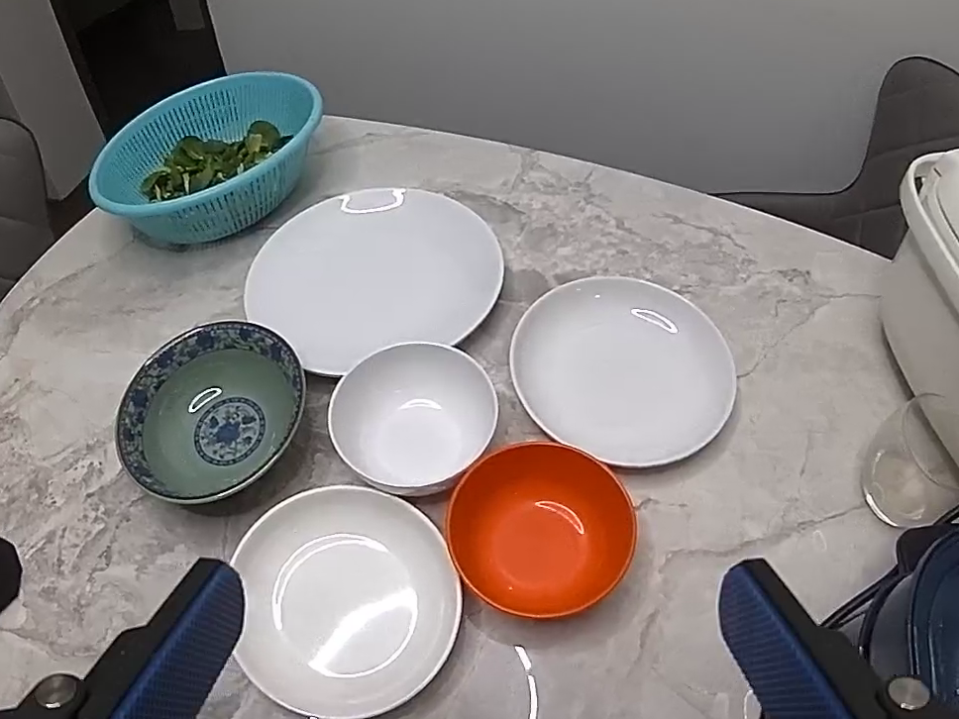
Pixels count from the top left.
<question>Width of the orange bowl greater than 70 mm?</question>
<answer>yes</answer>
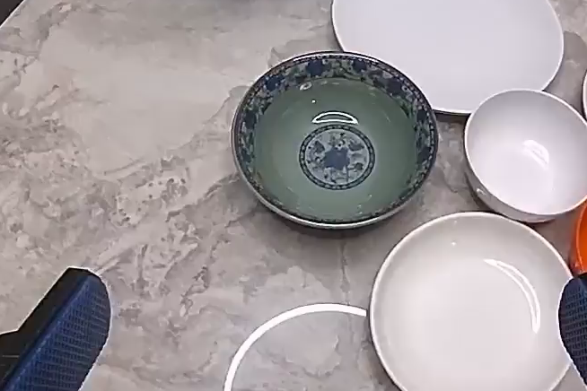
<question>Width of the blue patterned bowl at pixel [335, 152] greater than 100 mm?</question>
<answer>yes</answer>
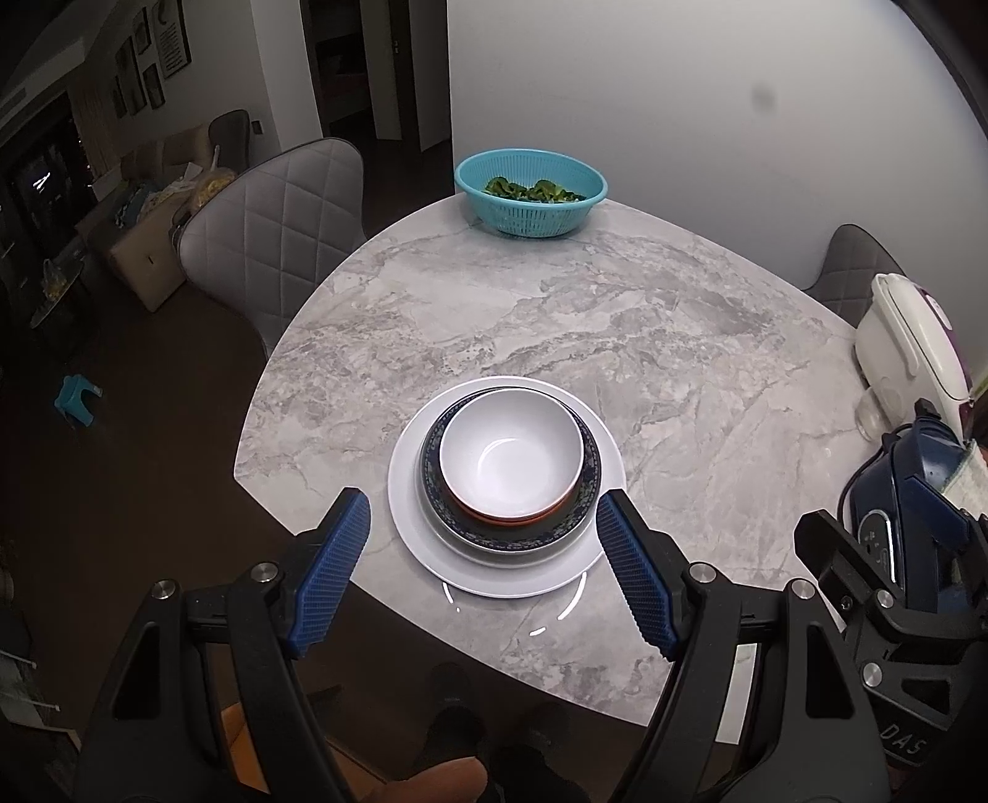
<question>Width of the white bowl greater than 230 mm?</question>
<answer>no</answer>
